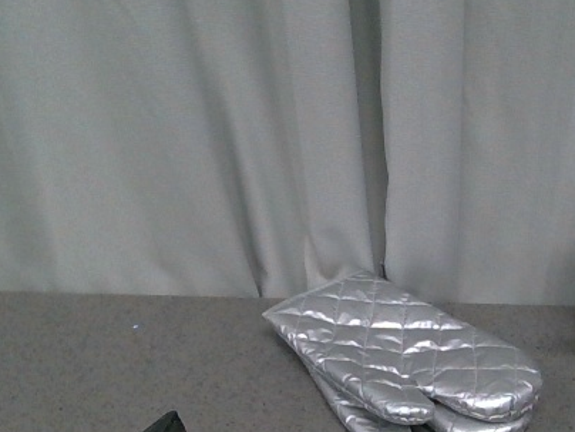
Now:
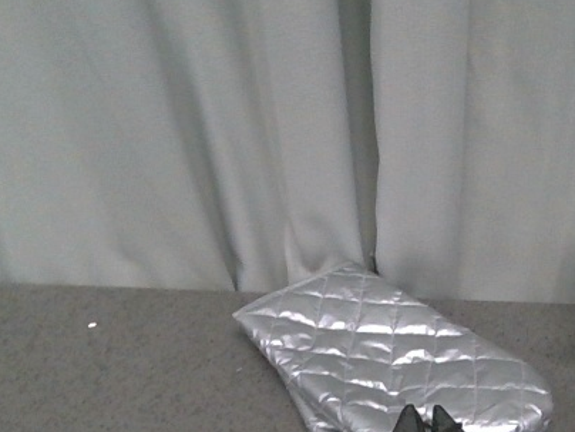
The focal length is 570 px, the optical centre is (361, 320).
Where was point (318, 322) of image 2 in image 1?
[336, 320]
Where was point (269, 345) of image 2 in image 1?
[296, 338]
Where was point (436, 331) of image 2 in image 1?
[440, 325]
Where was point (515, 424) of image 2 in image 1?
[510, 396]
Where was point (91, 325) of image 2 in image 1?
[135, 327]
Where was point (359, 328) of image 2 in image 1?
[373, 324]
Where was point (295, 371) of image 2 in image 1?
[320, 358]
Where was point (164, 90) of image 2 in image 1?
[203, 122]
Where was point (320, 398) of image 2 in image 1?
[343, 378]
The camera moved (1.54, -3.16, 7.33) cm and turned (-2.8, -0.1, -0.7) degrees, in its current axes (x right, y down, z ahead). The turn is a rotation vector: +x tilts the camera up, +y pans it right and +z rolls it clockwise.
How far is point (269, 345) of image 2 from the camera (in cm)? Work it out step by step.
In image 1: (296, 338)
Lens distortion: small
Without the rotation = (296, 338) rotated by (2.8, 0.1, 0.7) degrees = (297, 309)
Shift in y = 309 - 345 = -36 px
Pixels from centre = 309 - 320 = -11 px
Depth = (focal length * move down - pixels from centre * move ahead) / shift = (570 * (-3.16) - (-11) * 7.33) / (-36) = (-1801.2 - (-80.63)) / (-36) = -1720.57 / (-36) = 47.8 cm
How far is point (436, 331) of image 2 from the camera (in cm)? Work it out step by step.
In image 1: (440, 325)
Lens distortion: small
Without the rotation = (440, 325) rotated by (2.8, 0.1, 0.7) degrees = (441, 298)
Shift in y = 298 - 331 = -33 px
Pixels from centre = 298 - 320 = -22 px
Depth = (focal length * move down - pixels from centre * move ahead) / shift = (570 * (-3.16) - (-22) * 7.33) / (-33) = (-1801.2 - (-161.26)) / (-33) = -1639.94 / (-33) = 49.7 cm
